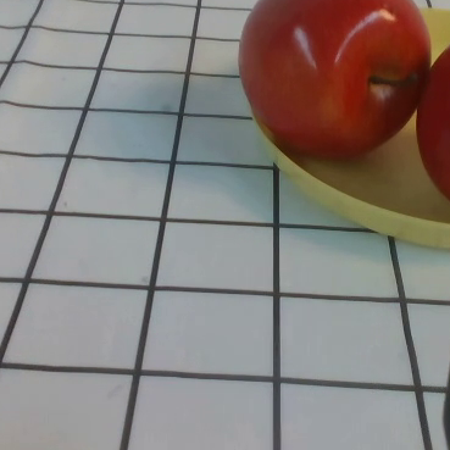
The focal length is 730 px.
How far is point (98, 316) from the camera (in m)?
0.280
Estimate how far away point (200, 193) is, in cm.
33.5
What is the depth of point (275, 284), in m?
0.293
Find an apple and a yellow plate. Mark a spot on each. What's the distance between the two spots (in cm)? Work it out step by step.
Apple: at (335, 59), depth ≈ 29.3 cm
Yellow plate: at (384, 190), depth ≈ 33.3 cm
Difference across the image ≈ 5.8 cm
Depth difference = 33.3 − 29.3 = 4.0 cm
Total distance = √(difference across the image² + depth difference²) = √(5.8² + 4.0²) = 7.0 cm
